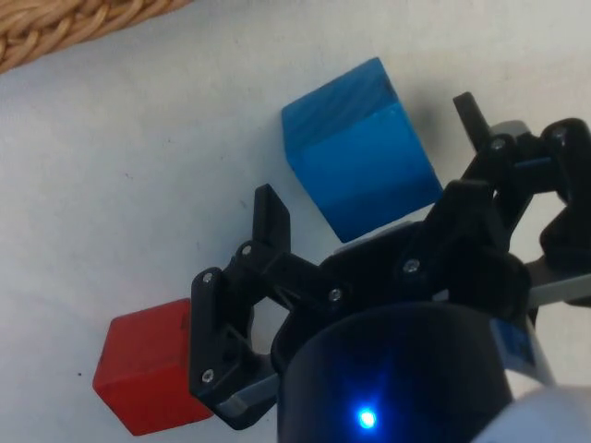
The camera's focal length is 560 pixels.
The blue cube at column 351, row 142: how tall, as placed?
approx. 56 millimetres
